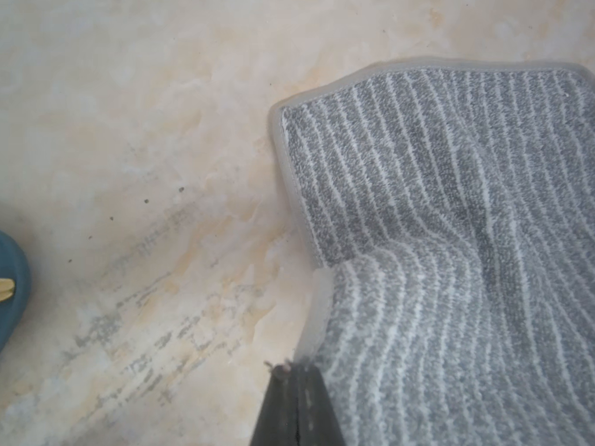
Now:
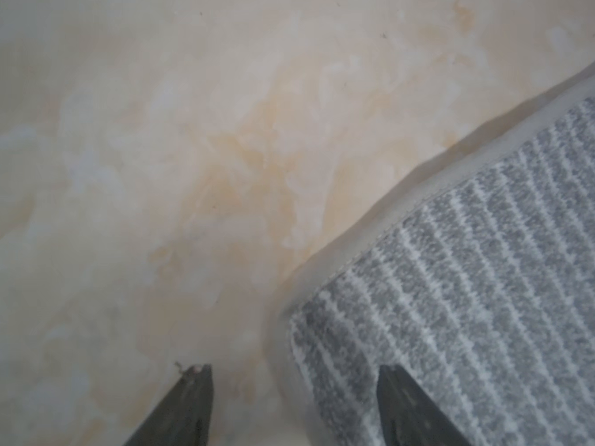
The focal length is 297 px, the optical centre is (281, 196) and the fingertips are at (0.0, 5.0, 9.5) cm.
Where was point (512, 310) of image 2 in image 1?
[409, 146]
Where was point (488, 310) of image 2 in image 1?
[393, 142]
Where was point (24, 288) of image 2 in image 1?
[197, 154]
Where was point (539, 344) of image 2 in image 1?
[421, 168]
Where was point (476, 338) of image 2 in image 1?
[382, 154]
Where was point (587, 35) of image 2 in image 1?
[524, 27]
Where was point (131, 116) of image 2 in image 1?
[244, 74]
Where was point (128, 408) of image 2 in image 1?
[243, 213]
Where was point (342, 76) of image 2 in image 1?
[358, 54]
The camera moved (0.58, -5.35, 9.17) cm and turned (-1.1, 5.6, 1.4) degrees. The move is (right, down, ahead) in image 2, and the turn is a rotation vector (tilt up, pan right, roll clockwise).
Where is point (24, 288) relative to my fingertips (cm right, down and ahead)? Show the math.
Match in image 1: (197, 154)
Lens distortion: small, but non-square pixels can throw off triangulation
Estimated depth ≈ 9.0 cm
Right of the camera ≈ -7.8 cm
Down from the camera ≈ 2.6 cm
From the fingertips = (right, down, depth) - fingertips = (-7.8, 2.6, 9.0) - (0.0, 5.0, 9.5) = (-7.8, -2.4, -0.5) cm
If I closed now, would that point be between the fingertips? no
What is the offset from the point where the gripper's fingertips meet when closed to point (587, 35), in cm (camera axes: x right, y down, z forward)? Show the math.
Match in image 1: (524, 27)
Lens distortion: small
Corrected for the turn = (524, 27) rotated by (1.1, -5.6, -1.4) degrees = (477, 26)
Disparity in x = 477 - 587 = -110 px
Pixels from centre = 477 - 281 = 196 px
Depth = (focal length · move right - pixels from centre · move ahead) / disparity = (297 · 0.58 - 196 · 9.17) / (-110) = (172.26 - 1797.32) / (-110) = -1625.06 / (-110) = 14.8 cm
Right of the camera ≈ 15.3 cm
Down from the camera ≈ -7.6 cm
From the fingertips = (right, down, depth) - fingertips = (15.3, -7.6, 14.8) - (0.0, 5.0, 9.5) = (15.3, -12.6, 5.3) cm
If I closed now, would that point be between the fingertips? no
